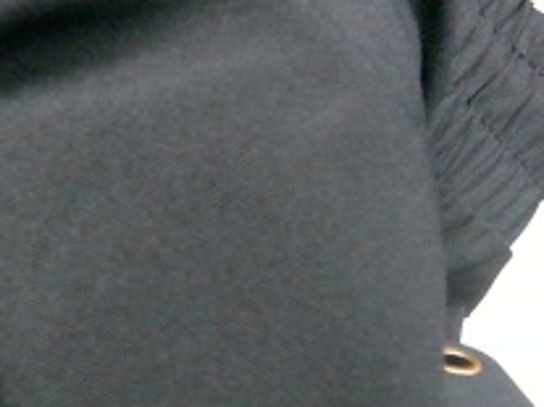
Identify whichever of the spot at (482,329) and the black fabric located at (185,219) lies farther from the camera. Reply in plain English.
The spot at (482,329) is the farther one.
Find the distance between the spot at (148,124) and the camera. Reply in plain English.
Close to 5.7 centimeters.
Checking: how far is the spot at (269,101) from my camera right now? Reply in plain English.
Its depth is about 6.1 centimeters.
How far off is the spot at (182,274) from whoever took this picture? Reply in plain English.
It's about 5.7 centimeters away.
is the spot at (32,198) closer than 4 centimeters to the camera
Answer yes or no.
No.
